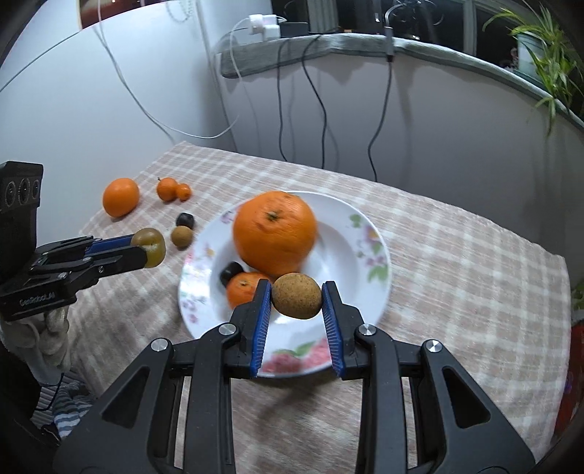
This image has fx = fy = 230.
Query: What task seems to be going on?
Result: Sorting fruit onto a plate
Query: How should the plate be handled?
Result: Grip it gently by the rim and keep it level so nothing rolls off.
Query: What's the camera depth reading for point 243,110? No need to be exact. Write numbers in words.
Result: Fifty-three centimetres.
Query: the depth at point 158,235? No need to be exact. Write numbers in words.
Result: Sixteen centimetres.
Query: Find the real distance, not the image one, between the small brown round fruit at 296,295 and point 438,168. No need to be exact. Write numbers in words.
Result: Forty-one centimetres.
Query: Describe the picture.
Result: Black robot grippers hold round brownish fruits over a checked tablecloth, with a flowered plate of orange and dark fruits in the middle.
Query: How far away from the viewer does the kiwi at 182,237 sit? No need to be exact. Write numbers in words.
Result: Twenty-four centimetres.
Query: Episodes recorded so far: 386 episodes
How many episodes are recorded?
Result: 386 episodes
